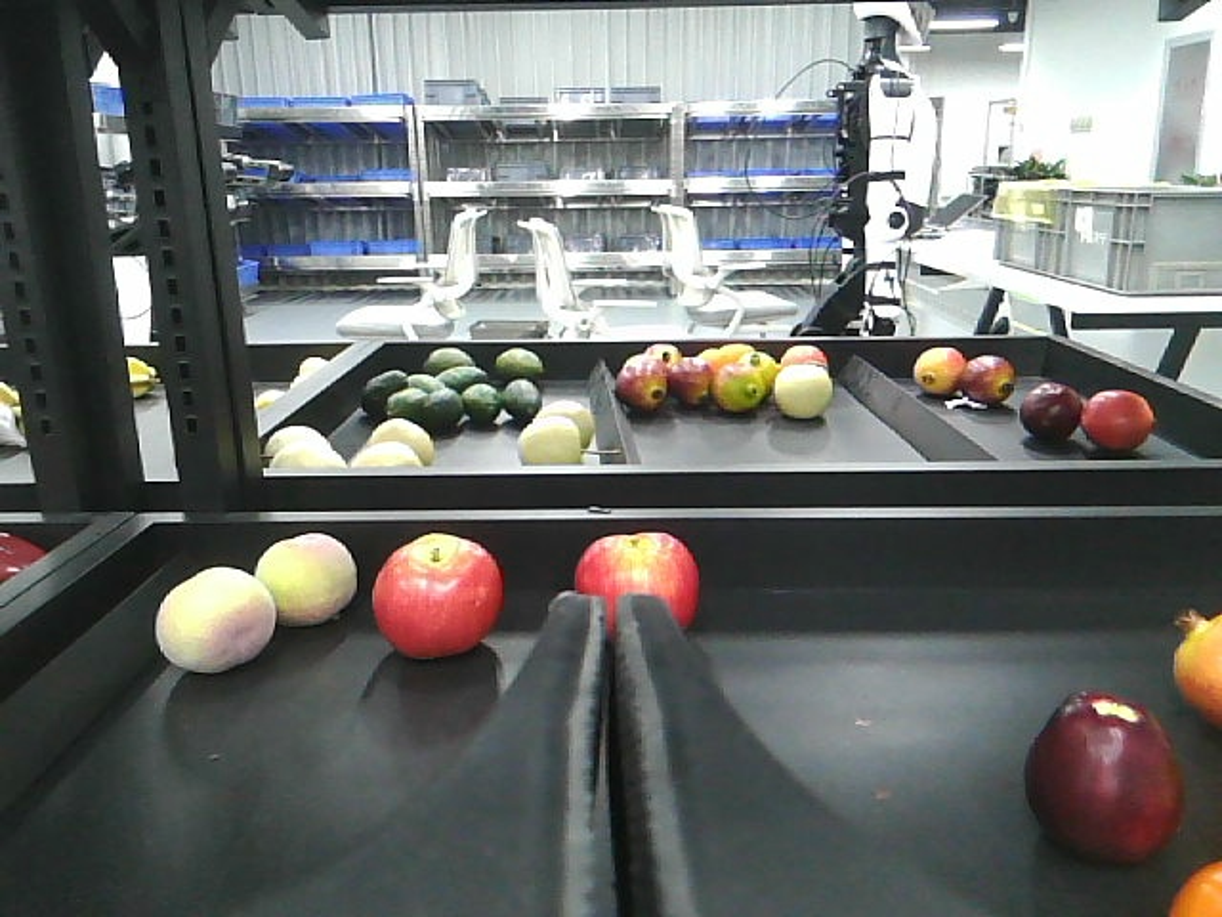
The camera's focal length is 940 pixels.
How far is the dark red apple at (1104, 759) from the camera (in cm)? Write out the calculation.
Actual span ≈ 8.5 cm
Endpoints: (1104, 694), (1104, 860)
Apparent span = 860 - 694 = 166 px
Distance from the camera = focal length × actual span / apparent span = 940 × 8.5 / 166 = 48.1 cm
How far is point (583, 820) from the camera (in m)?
0.071
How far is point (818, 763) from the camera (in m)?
0.608
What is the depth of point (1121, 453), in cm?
120.9
